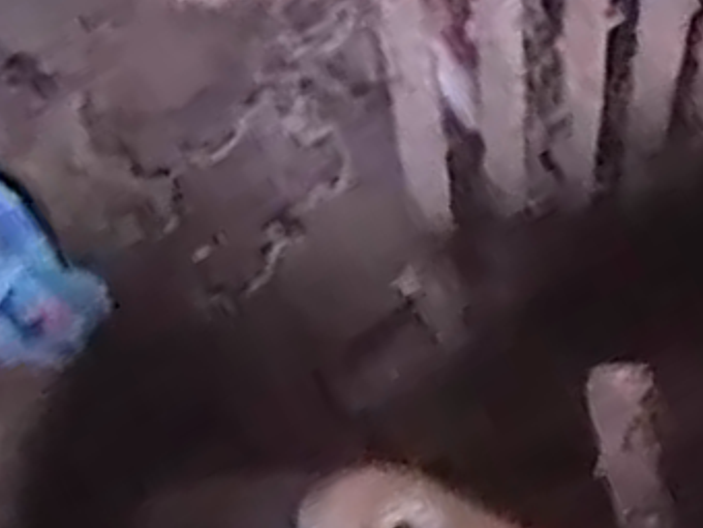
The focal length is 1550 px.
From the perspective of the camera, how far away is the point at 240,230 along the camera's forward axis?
1.733 ft

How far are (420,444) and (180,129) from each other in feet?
0.446

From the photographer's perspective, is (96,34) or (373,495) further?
(96,34)

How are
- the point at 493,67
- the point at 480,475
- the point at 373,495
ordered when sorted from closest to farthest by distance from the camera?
the point at 373,495, the point at 493,67, the point at 480,475

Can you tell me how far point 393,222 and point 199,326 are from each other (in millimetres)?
73

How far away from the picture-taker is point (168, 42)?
21.44 inches

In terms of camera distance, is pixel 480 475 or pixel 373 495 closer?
pixel 373 495

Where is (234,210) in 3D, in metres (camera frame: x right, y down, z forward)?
(-0.039, -0.018, 0.530)

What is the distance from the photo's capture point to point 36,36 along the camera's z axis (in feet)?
1.793

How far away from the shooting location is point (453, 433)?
512mm

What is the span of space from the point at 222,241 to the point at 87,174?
51 mm

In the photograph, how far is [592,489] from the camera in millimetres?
509

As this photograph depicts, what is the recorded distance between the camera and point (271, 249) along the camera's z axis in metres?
0.525

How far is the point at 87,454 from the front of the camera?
1.681ft

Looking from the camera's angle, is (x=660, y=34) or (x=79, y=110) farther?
(x=79, y=110)

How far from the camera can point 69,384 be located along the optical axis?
51.7 centimetres

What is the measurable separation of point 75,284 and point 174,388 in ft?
0.157

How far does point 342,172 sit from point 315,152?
12 mm

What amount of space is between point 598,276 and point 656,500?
0.651 ft

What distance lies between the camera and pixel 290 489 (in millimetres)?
504

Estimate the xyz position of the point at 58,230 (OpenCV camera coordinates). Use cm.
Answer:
(-9.7, -1.1, 52.8)

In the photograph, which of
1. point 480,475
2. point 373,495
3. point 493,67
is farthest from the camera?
point 480,475

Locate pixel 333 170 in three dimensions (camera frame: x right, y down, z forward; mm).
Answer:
(-6, -32, 527)
